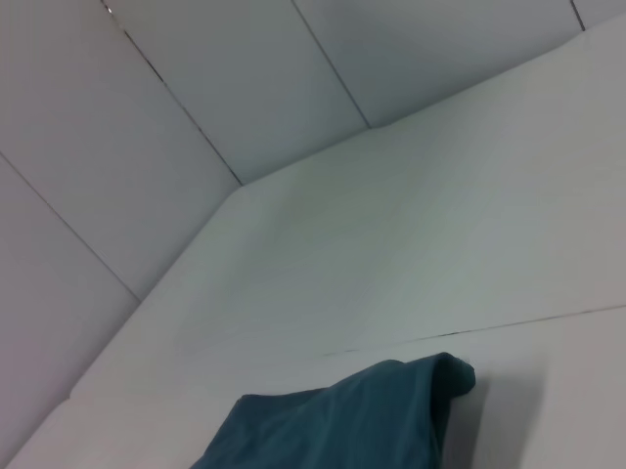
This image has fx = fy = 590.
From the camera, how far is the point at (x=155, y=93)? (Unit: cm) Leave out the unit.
123.0
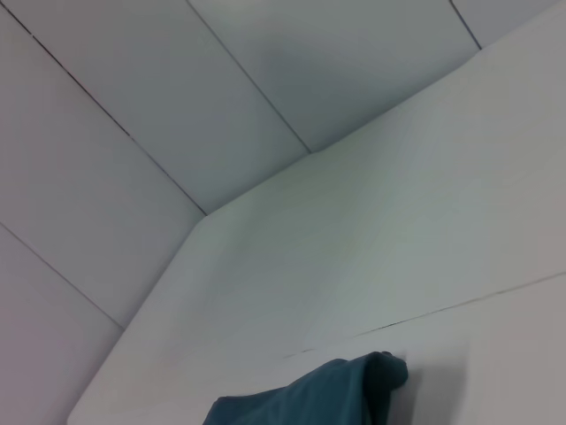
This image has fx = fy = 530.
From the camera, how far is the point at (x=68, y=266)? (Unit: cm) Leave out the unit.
108.8
